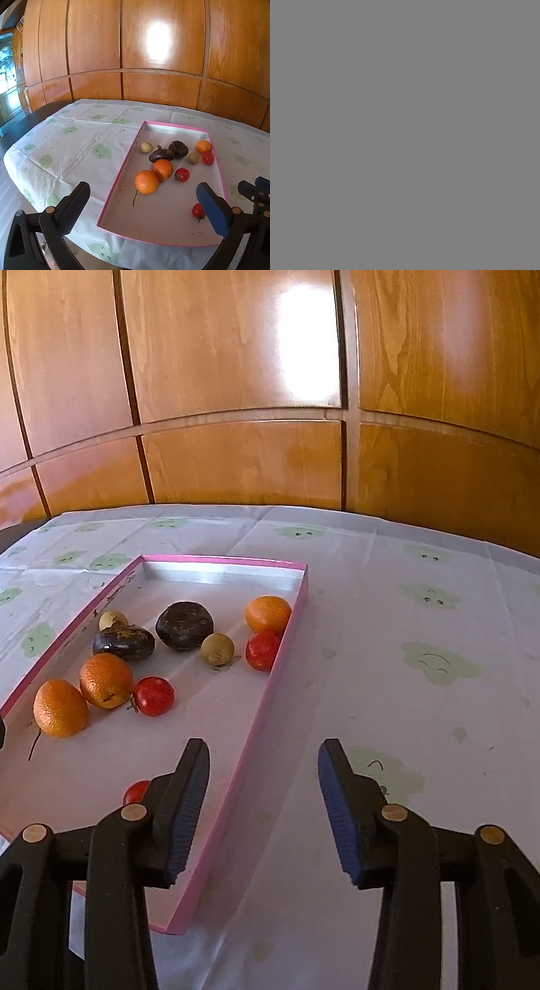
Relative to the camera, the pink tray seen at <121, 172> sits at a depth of 9 in.
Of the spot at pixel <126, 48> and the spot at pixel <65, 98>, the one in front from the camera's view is the spot at pixel <126, 48>.
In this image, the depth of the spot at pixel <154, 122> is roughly 14 in.
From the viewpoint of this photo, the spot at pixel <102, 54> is 22 in away.
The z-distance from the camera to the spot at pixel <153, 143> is 13 in.
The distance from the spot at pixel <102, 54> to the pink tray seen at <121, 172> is 24 in.
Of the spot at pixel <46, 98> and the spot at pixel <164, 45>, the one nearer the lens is the spot at pixel <164, 45>.
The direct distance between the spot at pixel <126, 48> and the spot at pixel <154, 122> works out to 16 in.
